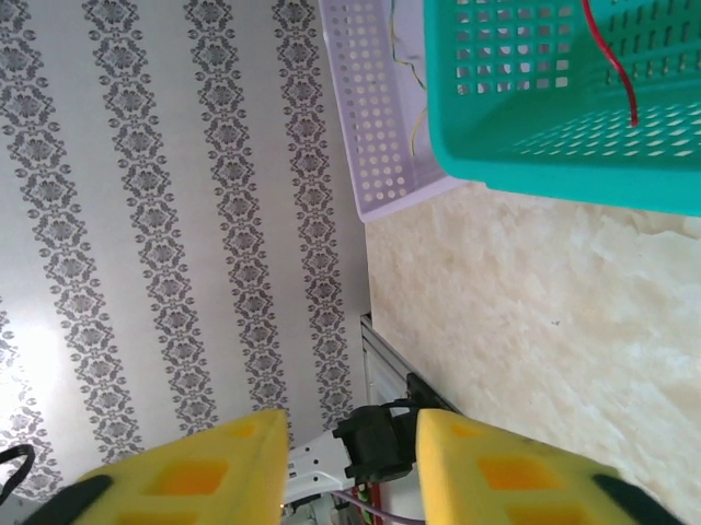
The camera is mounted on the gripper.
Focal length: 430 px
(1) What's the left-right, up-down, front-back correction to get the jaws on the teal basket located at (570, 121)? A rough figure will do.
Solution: 14 centimetres right, 4 centimetres up, 21 centimetres forward
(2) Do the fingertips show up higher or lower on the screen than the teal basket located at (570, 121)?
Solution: lower
